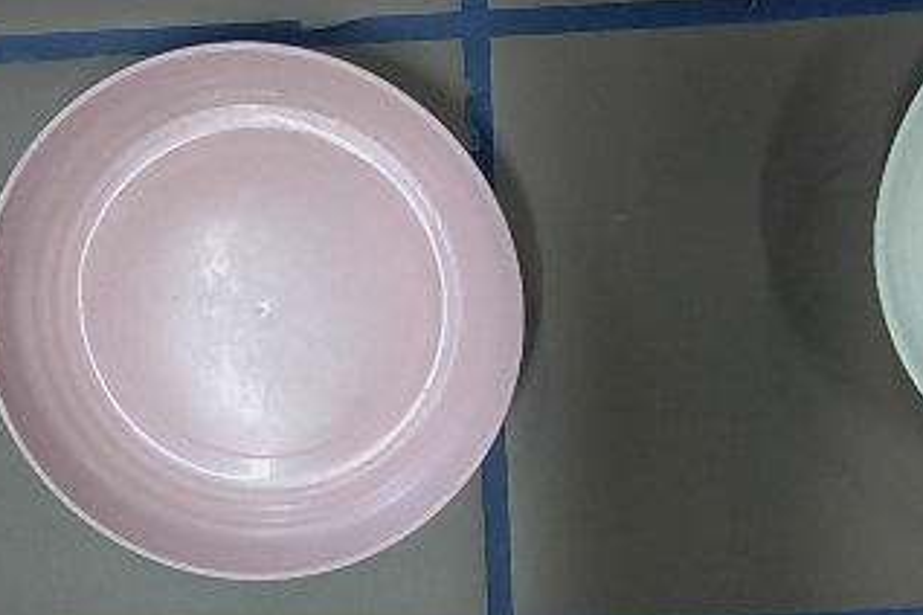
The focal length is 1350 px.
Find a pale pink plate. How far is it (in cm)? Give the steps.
Location: (253, 274)
Edge pixels: (249, 44), (249, 578)
Span in pixels = 578 - 44 = 534 px
True span ≈ 20.3 cm
Distance = focal length * true span / span in pixels = 1350 * 20.3 / 534 = 51.3 cm
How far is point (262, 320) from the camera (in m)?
0.52
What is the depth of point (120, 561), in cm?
54.1
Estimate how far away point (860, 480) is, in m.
0.52
